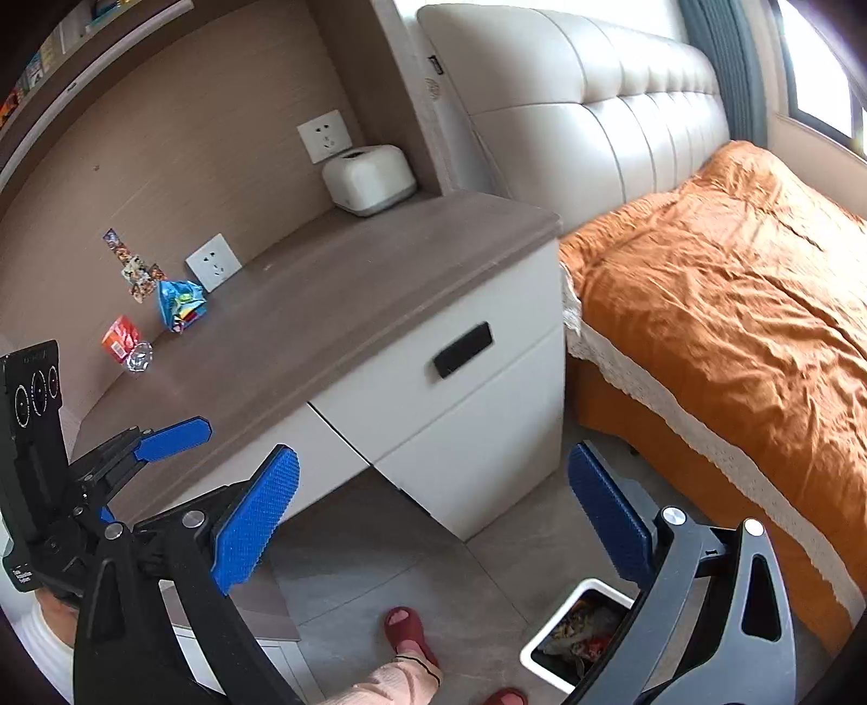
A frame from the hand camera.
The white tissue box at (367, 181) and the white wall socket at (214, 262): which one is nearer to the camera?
the white tissue box
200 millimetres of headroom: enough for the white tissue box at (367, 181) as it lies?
yes
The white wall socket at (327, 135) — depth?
around 498 millimetres
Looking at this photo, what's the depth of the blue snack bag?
around 438 millimetres
